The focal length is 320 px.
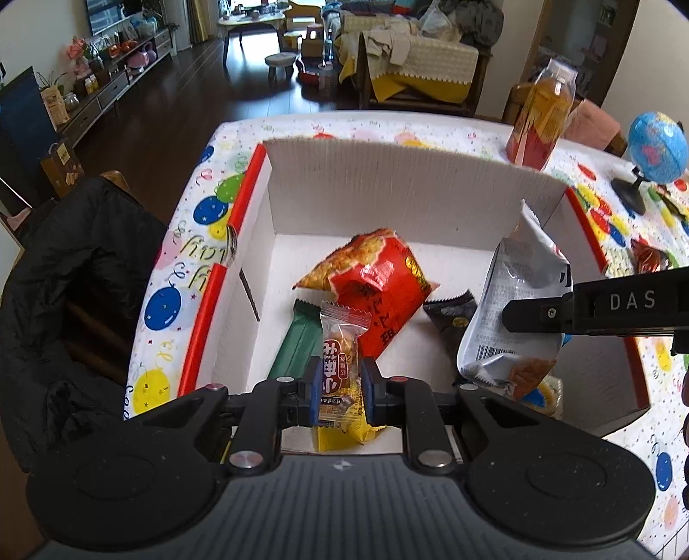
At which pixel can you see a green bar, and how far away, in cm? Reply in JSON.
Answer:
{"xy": [297, 345], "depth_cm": 24.0}

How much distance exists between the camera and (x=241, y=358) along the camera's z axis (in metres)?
0.220

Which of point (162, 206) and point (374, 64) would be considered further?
point (374, 64)

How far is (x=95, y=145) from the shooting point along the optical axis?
1.714 m

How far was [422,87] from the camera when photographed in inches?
65.28

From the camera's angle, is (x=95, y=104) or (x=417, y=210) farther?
(x=95, y=104)

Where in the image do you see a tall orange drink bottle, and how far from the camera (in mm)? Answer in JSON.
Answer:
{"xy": [541, 116], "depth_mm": 342}

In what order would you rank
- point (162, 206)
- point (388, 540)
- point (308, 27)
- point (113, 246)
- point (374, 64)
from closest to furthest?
point (388, 540) < point (113, 246) < point (162, 206) < point (374, 64) < point (308, 27)

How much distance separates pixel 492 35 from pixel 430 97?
62.2cm

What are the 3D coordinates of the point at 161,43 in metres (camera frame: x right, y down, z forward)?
(-2.032, -2.767, 2.428)

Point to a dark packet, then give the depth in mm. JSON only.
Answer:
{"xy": [452, 315], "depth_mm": 242}

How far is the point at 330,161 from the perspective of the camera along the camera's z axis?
24.6cm

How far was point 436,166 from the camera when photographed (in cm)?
24.3

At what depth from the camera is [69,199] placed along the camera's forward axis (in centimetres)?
31.6

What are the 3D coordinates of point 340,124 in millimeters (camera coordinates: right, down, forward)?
(-1, -245, 443)

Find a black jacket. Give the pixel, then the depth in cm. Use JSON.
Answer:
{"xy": [65, 280], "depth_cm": 28.9}

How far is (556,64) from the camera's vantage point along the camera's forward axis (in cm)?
28.3

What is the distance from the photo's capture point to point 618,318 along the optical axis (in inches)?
3.11

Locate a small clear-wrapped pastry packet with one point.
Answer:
(342,345)

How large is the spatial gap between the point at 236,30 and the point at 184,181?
2.102 metres

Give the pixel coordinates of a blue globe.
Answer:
[657, 147]

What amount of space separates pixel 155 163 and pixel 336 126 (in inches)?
64.10

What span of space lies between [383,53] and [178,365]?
6.046ft
